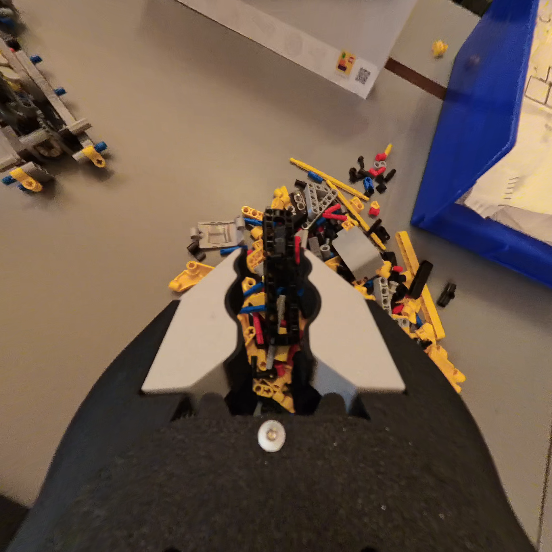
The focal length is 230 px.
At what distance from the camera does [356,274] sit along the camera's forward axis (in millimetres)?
179

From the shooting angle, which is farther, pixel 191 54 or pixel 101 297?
pixel 191 54

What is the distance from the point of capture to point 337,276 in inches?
4.24

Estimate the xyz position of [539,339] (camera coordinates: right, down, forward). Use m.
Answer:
(0.255, 0.062, 0.224)

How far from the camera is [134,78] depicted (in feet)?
0.742

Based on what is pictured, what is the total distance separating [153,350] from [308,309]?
0.064m

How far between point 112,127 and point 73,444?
258 mm

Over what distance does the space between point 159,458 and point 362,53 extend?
339mm

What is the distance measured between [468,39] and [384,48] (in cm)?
14.5

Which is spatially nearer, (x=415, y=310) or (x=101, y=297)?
(x=101, y=297)

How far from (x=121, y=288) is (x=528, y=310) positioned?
0.376 m

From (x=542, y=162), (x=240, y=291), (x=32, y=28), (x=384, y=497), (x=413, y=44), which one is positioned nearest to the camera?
(x=384, y=497)

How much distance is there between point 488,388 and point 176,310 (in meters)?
0.270

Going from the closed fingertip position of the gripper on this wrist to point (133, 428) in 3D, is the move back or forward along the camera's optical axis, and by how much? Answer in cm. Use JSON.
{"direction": "back", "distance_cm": 9.8}

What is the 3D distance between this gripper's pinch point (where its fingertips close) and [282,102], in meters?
0.193

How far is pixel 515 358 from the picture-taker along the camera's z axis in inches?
8.51

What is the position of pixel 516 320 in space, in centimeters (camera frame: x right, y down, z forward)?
(23.4, 4.3, 22.5)

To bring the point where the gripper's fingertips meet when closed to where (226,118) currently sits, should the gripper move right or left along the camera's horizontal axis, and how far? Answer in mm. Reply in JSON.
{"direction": "left", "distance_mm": 49}

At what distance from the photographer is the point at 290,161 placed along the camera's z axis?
22.8cm

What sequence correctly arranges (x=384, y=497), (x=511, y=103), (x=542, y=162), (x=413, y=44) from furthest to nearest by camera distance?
(x=413, y=44) > (x=542, y=162) > (x=511, y=103) > (x=384, y=497)

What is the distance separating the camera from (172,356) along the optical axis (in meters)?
0.071

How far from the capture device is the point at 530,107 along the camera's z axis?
0.209m

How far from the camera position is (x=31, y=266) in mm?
177

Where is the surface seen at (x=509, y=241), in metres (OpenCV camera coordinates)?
(0.183, -0.027, 0.182)

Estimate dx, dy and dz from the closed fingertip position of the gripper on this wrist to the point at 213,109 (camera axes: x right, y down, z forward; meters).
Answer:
(-0.062, -0.152, 0.079)

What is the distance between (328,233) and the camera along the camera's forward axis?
195 millimetres

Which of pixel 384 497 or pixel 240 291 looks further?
pixel 240 291
